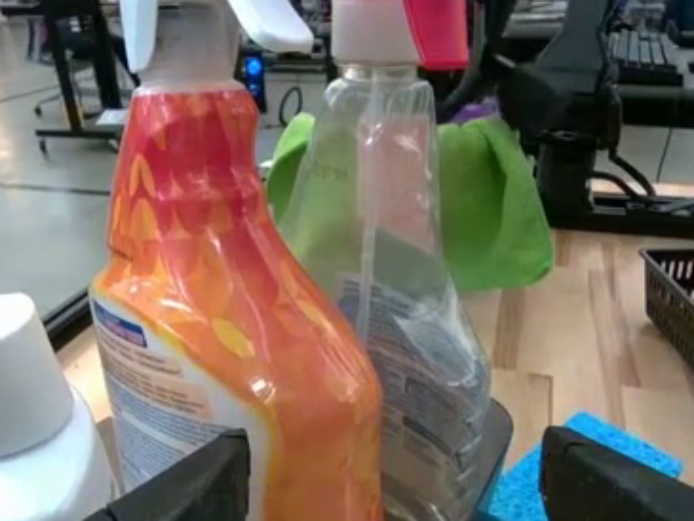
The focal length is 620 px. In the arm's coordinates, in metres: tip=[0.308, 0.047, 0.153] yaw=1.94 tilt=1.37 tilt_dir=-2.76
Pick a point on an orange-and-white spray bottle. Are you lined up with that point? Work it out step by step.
Orange-and-white spray bottle: at (232, 352)
Going straight down, the gripper lands: below the picture
Error right in the picture ~ -0.044 m
Error up in the picture ~ 0.072 m
Picture right, in the arm's axes = (cos(yaw), sin(yaw)) = (cos(1.94), sin(1.94)) = (-0.361, 0.933)
Picture up, in the arm's axes = (-sin(yaw), cos(yaw)) = (-0.933, -0.361)
Move = error right * picture right + error up * picture up = -0.044 * (-0.361, 0.933) + 0.072 * (-0.933, -0.361) = (-0.051, -0.067) m
New position = tip + move = (0.308, 0.047) + (-0.051, -0.067) = (0.257, -0.020) m
Distance to move = sqrt((-0.051)**2 + (-0.067)**2) = 0.084 m
Lined up (within 0.02 m)? 0.084 >= 0.02, so no
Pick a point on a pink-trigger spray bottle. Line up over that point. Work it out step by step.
Pink-trigger spray bottle: at (360, 225)
Going straight down, the gripper lands: below the picture
Error right in the picture ~ -0.005 m
Error up in the picture ~ 0.124 m
Picture right, in the arm's axes = (cos(yaw), sin(yaw)) = (cos(1.94), sin(1.94)) = (-0.361, 0.933)
Picture up, in the arm's axes = (-sin(yaw), cos(yaw)) = (-0.933, -0.361)
Move = error right * picture right + error up * picture up = -0.005 * (-0.361, 0.933) + 0.124 * (-0.933, -0.361) = (-0.114, -0.049) m
New position = tip + move = (0.308, 0.047) + (-0.114, -0.049) = (0.194, -0.002) m
Distance to move = sqrt((-0.114)**2 + (-0.049)**2) = 0.124 m
Lined up already (within 0.02 m)? 0.124 >= 0.02, so no
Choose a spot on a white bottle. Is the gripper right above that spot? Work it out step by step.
White bottle: at (35, 482)
Going straight down, the gripper lands: below the picture
Error right in the picture ~ -0.079 m
Error up in the picture ~ 0.015 m
Picture right, in the arm's axes = (cos(yaw), sin(yaw)) = (cos(1.94), sin(1.94)) = (-0.361, 0.933)
Picture up, in the arm's axes = (-sin(yaw), cos(yaw)) = (-0.933, -0.361)
Move = error right * picture right + error up * picture up = -0.079 * (-0.361, 0.933) + 0.015 * (-0.933, -0.361) = (0.015, -0.079) m
New position = tip + move = (0.308, 0.047) + (0.015, -0.079) = (0.323, -0.032) m
Distance to move = sqrt(0.015**2 + (-0.079)**2) = 0.080 m
Lined up (within 0.02 m)? 0.080 >= 0.02, so no
